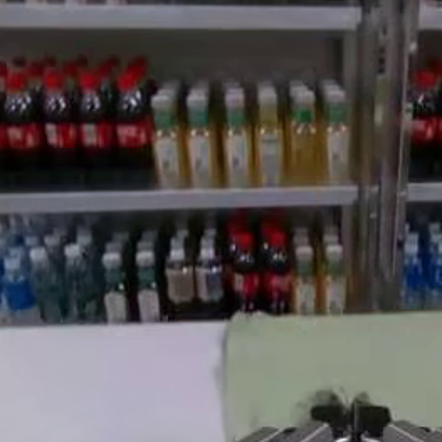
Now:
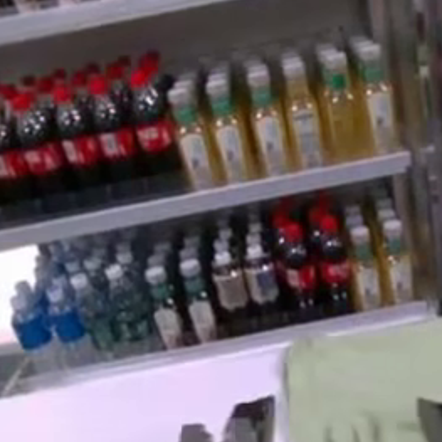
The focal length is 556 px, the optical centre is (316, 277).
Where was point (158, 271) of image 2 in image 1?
[115, 257]
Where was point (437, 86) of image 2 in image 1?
[391, 135]
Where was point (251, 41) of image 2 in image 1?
[233, 66]
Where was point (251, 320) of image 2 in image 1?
[194, 314]
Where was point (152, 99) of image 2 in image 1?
[135, 101]
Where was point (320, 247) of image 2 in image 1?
[267, 259]
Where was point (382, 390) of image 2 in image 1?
[294, 359]
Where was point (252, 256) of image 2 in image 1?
[205, 257]
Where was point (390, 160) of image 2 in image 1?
[340, 192]
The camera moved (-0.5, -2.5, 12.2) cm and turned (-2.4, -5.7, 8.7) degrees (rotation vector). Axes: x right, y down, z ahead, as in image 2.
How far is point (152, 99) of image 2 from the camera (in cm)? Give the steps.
Match in image 1: (135, 101)
Lens distortion: small
Without the rotation = (135, 101) rotated by (2.4, 5.7, -8.7) degrees = (167, 106)
Parallax in x = 167 - 152 = 15 px
Pixels from centre = 167 - 316 = -149 px
Depth = (focal length * move right - pixels from centre * move ahead) / parallax = (556 * (-0.5) - (-149) * 12.2) / 15 = (-278 - (-1817.8)) / 15 = 1539.8 / 15 = 102.7 cm
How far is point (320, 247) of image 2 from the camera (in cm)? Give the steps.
Match in image 1: (267, 259)
Lens distortion: small
Without the rotation = (267, 259) rotated by (2.4, 5.7, -8.7) degrees = (318, 239)
Parallax in y = 239 - 247 = -8 px, too small to triangulate
Depth by eye ~ 115.3 cm
